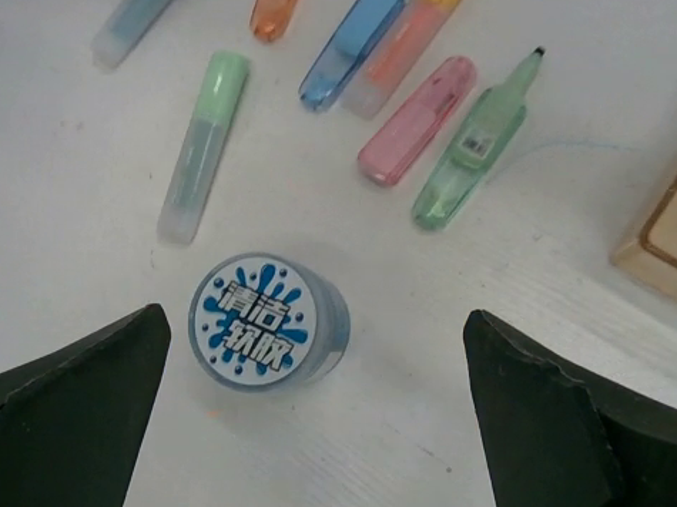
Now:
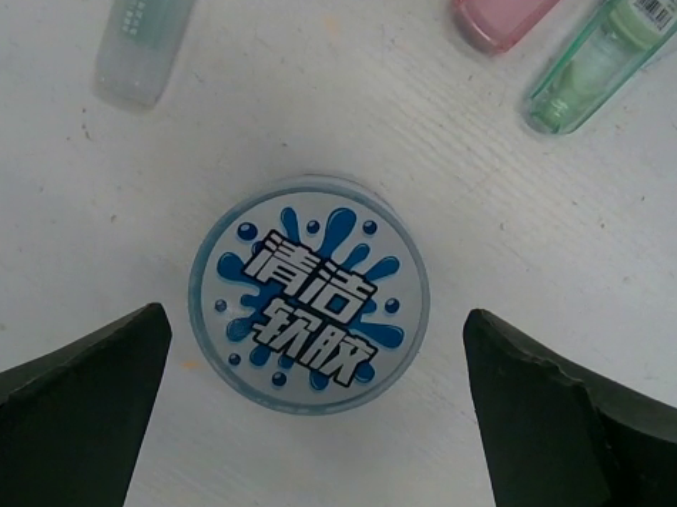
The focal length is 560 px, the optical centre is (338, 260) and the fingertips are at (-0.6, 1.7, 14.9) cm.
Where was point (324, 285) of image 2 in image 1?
[261, 309]
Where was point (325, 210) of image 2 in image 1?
[259, 265]
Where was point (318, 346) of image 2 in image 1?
[260, 347]
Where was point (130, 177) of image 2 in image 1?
[177, 288]
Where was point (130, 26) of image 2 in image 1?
[176, 200]
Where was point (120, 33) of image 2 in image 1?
[171, 205]
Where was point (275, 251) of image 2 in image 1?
[234, 292]
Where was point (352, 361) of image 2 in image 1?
[280, 354]
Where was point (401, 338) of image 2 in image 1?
[306, 336]
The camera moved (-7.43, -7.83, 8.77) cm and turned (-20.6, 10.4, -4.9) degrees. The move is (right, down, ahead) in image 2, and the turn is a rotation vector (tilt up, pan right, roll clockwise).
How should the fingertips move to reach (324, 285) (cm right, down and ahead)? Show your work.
Same point in image 1: (261, 309)
Lens distortion: small
Corrected for the turn = (261, 309) rotated by (20.6, -10.4, 4.9) degrees = (152, 89)
Shift in y = 89 - 285 = -196 px
Pixels from centre = 89 - 260 = -171 px
Depth = (focal length * move down - pixels from centre * move ahead) / shift = (560 * (-7.83) - (-171) * 8.77) / (-196) = (-4384.8 - (-1499.67)) / (-196) = -2885.13 / (-196) = 14.7 cm
Right of the camera = (x - centre x) * depth / focal length = (324 - 338) * 14.7 / 560 = -0.4 cm
Down from the camera = (y - centre y) * depth / focal length = (285 - 260) * 14.7 / 560 = 0.7 cm
From the fingertips = (right, down, depth) - fingertips = (-0.4, 0.7, 14.7) - (-0.6, 1.7, 14.9) = (0.2, -1.0, -0.2) cm
Between the fingers? maybe
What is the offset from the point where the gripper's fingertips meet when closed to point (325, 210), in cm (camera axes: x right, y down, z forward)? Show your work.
Same point in image 1: (259, 265)
Lens distortion: small
Corrected for the turn = (259, 265) rotated by (20.6, -10.4, 4.9) degrees = (150, 38)
Shift in x = 150 - 325 = -175 px
Pixels from centre = 150 - 338 = -188 px
Depth = (focal length * move right - pixels from centre * move ahead) / shift = (560 * (-7.43) - (-188) * 8.77) / (-175) = (-4160.8 - (-1648.76)) / (-175) = -2512.04 / (-175) = 14.4 cm
Right of the camera = (x - centre x) * depth / focal length = (325 - 338) * 14.4 / 560 = -0.3 cm
Down from the camera = (y - centre y) * depth / focal length = (210 - 260) * 14.4 / 560 = -1.3 cm
From the fingertips = (right, down, depth) - fingertips = (-0.3, -1.3, 14.4) - (-0.6, 1.7, 14.9) = (0.3, -3.0, -0.5) cm
Between the fingers? no
